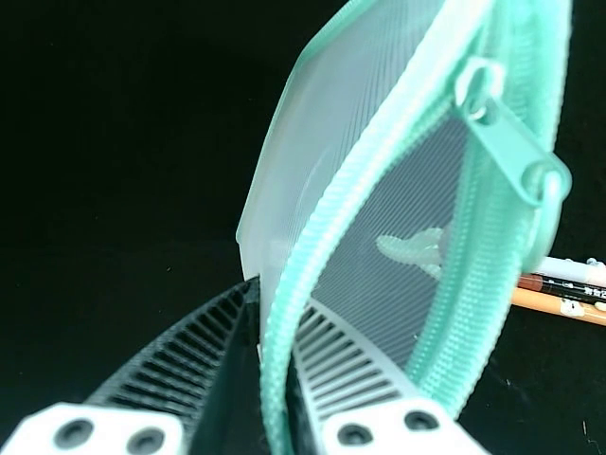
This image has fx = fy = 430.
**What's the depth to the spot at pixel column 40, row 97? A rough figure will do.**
About 271 mm

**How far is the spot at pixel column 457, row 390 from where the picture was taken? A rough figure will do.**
About 102 mm

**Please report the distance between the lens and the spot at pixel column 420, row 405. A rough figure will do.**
About 82 mm

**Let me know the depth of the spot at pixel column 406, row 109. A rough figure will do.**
About 85 mm

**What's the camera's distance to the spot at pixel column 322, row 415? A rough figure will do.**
About 83 mm

